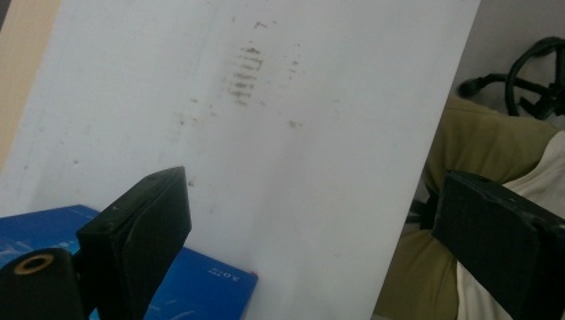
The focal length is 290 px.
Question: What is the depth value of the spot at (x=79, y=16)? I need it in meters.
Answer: 0.376 m

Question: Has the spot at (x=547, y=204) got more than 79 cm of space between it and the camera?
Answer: no

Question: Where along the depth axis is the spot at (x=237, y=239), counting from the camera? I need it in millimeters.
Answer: 352 mm

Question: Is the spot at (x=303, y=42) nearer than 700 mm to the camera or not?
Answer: yes

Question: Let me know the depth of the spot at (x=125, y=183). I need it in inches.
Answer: 14.4 in

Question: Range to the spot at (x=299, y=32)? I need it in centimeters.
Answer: 35.5 cm

